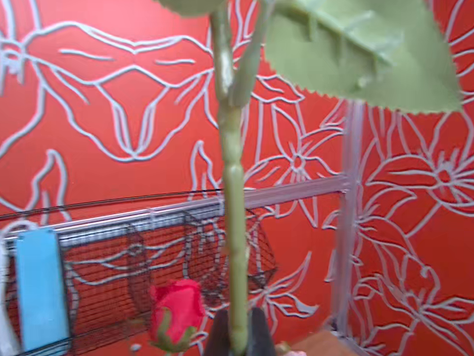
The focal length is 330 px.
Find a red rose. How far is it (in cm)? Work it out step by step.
Position in the image: (177, 313)
Opposite edges: (151, 315), (203, 316)
Apparent size = sqrt((203 - 151)^2 + (316 - 315)^2) = 52 px
Real size: about 4.7 cm
Distance from the camera = focal length * real size / apparent size = 330 * 4.7 / 52 = 29.8 cm
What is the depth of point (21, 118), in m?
0.500
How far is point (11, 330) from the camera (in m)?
0.418
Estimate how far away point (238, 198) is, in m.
0.080
